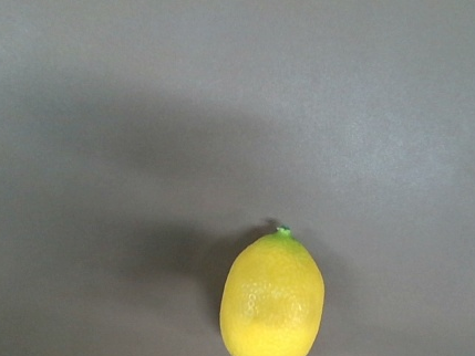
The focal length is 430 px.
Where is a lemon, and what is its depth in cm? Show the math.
Pixel: (274, 291)
Endpoints: (224, 291), (321, 308)
Size in the image = sqrt((321 - 224)^2 + (308 - 291)^2) = 98 px
True size: about 5.8 cm
Distance = focal length * true size / size in the image = 430 * 5.8 / 98 = 25.4 cm
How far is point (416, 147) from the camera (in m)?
0.27
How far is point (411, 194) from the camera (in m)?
0.28
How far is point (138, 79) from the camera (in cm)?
26.3
